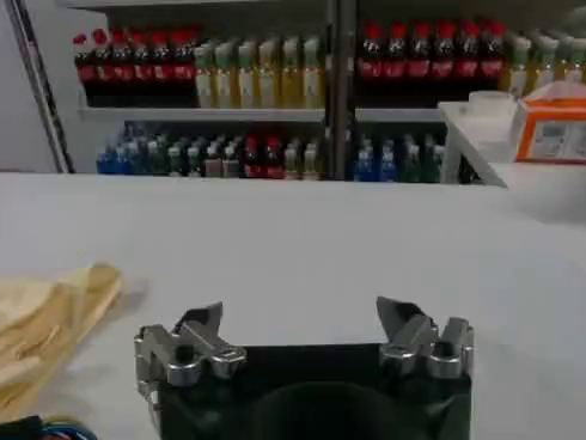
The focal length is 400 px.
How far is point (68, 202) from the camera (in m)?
0.573
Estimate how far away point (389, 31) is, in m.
1.226
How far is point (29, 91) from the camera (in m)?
2.084
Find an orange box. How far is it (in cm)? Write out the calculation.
Location: (567, 130)
Opposite edges: (571, 98), (571, 163)
Size in the image = 163 − 98 = 65 px
Physical size ≈ 10.5 cm
Depth = focal length × physical size ÷ size in the image = 400 × 10.5 ÷ 65 = 64.6 cm
